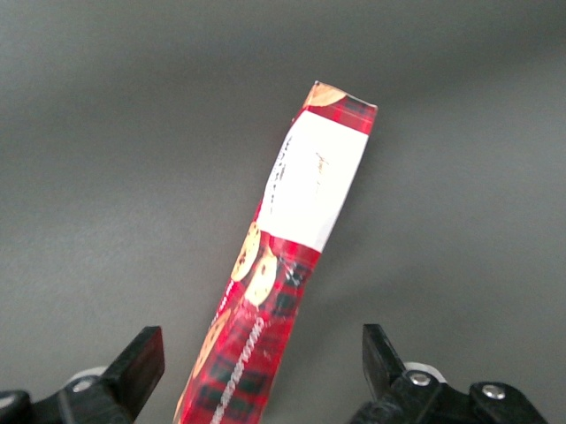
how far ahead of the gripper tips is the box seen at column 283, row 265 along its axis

4.1 cm

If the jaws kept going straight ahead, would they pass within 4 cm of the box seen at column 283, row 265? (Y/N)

Y

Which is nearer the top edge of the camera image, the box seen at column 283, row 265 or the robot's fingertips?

the box seen at column 283, row 265

